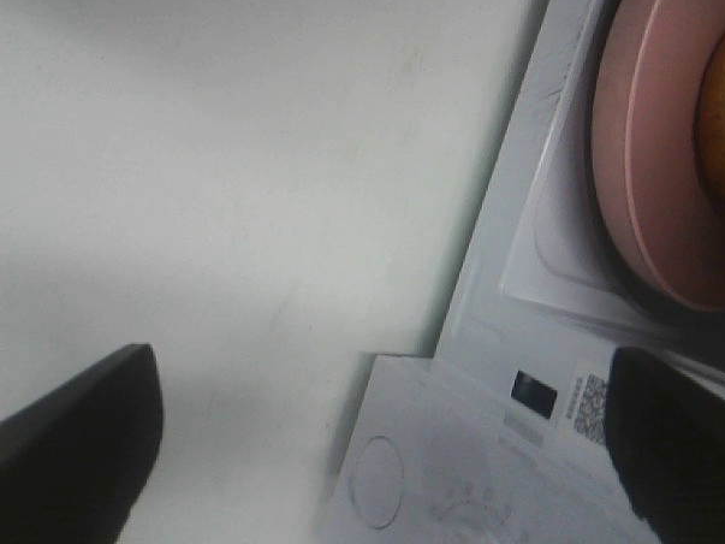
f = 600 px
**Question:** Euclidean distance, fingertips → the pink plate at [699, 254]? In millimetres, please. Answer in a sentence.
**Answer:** The distance separating the pink plate from the fingertips is 255 millimeters.

